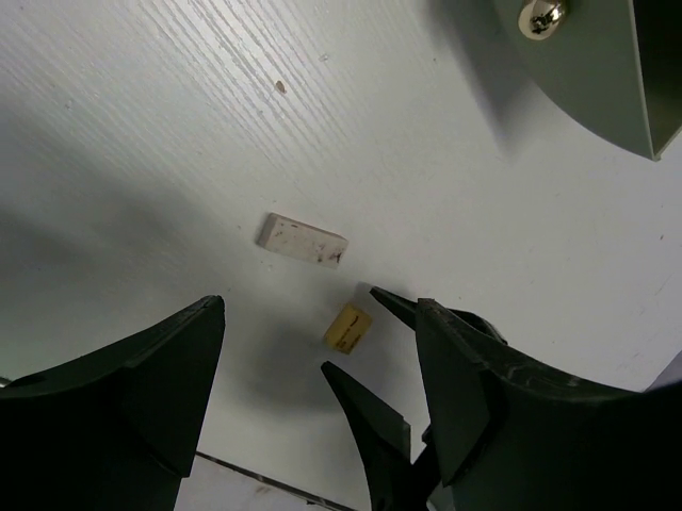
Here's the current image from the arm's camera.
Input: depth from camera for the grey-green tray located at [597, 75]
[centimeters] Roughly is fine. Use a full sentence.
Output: Measured from the camera, the grey-green tray located at [597, 75] is 22cm away.
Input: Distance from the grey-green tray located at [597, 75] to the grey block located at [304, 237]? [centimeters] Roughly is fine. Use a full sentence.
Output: The Euclidean distance from the grey block located at [304, 237] to the grey-green tray located at [597, 75] measures 18cm.
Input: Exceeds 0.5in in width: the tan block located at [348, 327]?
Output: yes
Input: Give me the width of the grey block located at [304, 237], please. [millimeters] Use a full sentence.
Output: The span of the grey block located at [304, 237] from edge to edge is 22mm.
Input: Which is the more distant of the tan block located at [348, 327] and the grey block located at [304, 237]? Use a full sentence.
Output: Of the tan block located at [348, 327] and the grey block located at [304, 237], the camera is farther from the tan block.
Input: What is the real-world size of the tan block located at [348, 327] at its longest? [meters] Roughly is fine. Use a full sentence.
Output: Measured end to end, the tan block located at [348, 327] is approximately 0.03m.
